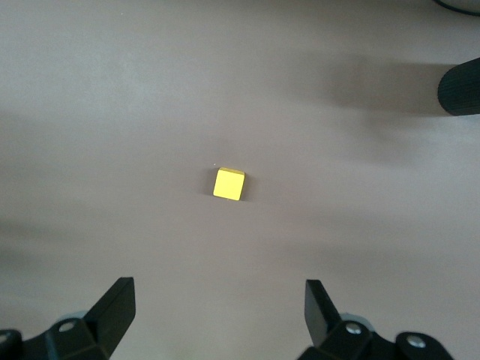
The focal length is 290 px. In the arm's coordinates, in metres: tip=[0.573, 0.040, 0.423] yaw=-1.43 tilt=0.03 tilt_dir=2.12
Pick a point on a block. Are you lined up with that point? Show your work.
Block: pixel (229, 185)
Spot straight below the gripper: (239, 187)
Offset right in the image: about -0.019 m
Offset up in the image: about 0.004 m
Image right, in the arm's axes = (cos(yaw), sin(yaw)) = (cos(-1.43), sin(-1.43)) = (0.140, -0.990)
Image up, in the arm's axes = (-sin(yaw), cos(yaw)) = (0.990, 0.140)
Move = offset right * image right + offset up * image up = -0.019 * (0.140, -0.990) + 0.004 * (0.990, 0.140) = (0.001, 0.019) m
New position = tip + move = (0.573, 0.040) + (0.001, 0.019) = (0.574, 0.059) m
Distance to move = sqrt(0.001^2 + 0.019^2) = 0.019 m
Lined up (within 0.02 m)? 0.019 < 0.02, so yes
